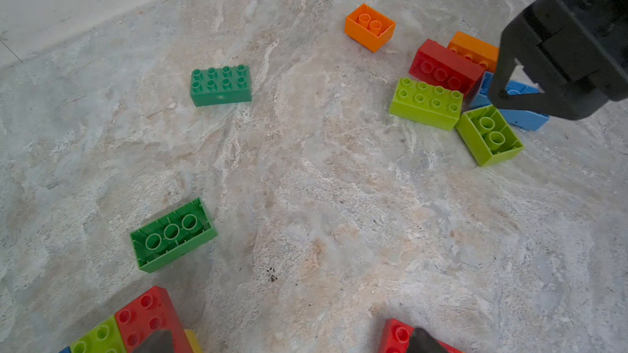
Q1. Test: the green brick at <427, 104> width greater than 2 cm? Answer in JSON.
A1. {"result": true}

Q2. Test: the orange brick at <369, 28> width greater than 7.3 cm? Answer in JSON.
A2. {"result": false}

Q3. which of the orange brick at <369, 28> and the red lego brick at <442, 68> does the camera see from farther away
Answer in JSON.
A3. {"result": "orange brick"}

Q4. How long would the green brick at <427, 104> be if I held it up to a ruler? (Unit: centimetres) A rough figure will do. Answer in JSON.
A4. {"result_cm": 6}

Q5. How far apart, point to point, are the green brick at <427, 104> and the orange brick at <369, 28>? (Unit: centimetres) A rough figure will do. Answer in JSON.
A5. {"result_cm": 11}

